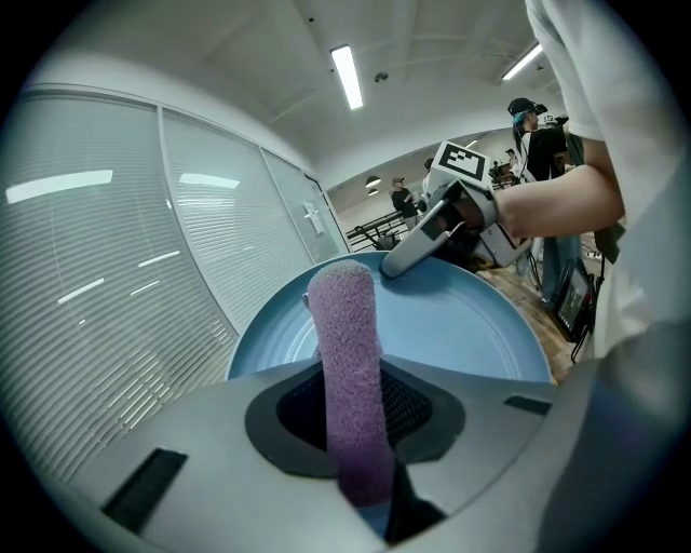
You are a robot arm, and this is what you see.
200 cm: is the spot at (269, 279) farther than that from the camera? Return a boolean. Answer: False
